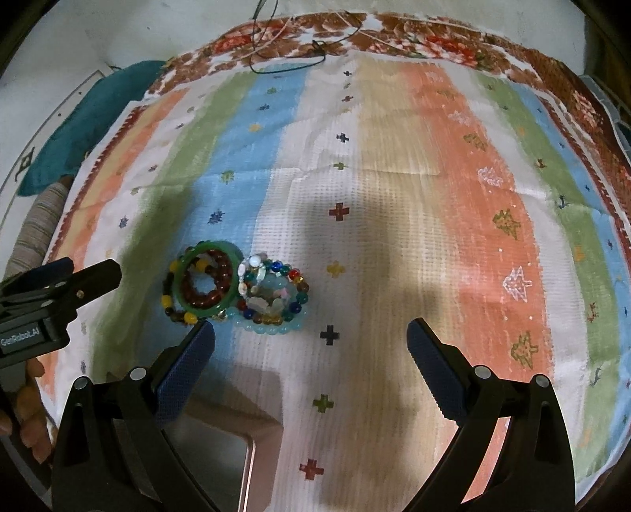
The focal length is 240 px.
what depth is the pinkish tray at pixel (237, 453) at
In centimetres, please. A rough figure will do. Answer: 10 cm, roughly.
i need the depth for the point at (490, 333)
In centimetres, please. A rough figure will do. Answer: Around 17 cm.
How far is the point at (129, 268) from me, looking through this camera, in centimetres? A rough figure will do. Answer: About 25 cm from the camera.
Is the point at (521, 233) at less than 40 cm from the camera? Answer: yes
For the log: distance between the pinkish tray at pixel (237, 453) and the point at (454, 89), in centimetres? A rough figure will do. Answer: roughly 58 cm
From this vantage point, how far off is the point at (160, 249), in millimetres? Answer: Close to 255 mm.
